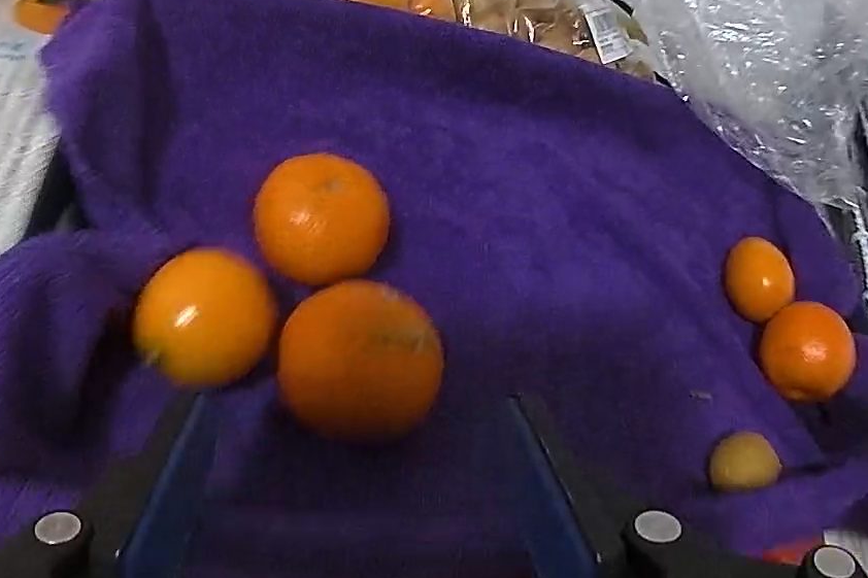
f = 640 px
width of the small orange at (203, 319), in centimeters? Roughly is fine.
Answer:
Around 3 cm
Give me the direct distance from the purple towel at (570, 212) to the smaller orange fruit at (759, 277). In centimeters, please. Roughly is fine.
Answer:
Around 9 cm
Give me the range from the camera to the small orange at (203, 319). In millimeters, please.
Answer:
Around 146 mm
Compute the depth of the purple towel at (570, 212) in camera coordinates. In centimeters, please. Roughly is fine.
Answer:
Around 25 cm
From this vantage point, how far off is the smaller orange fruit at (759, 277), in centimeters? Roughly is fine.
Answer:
Around 23 cm
